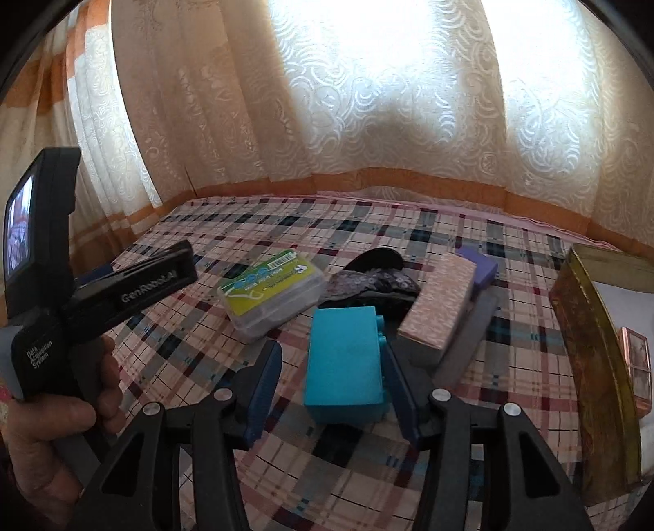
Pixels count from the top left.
> Give me the depth of the spot at pixel x=294, y=486. Reply in plain English.
I'd say 0.101 m.
> Tell me the distance from the viewpoint to the spot at pixel x=135, y=142. Reply in plain English.
Its depth is about 0.382 m.
> Now determine: the spot at pixel x=455, y=175 or the spot at pixel x=321, y=434, which is farther from the camera? Reply in plain English.
The spot at pixel x=455, y=175 sits farther back.
> Work out whether the spot at pixel x=207, y=97 or the spot at pixel x=447, y=113 is the more distant one. Reply in plain English.
It's the spot at pixel x=207, y=97.
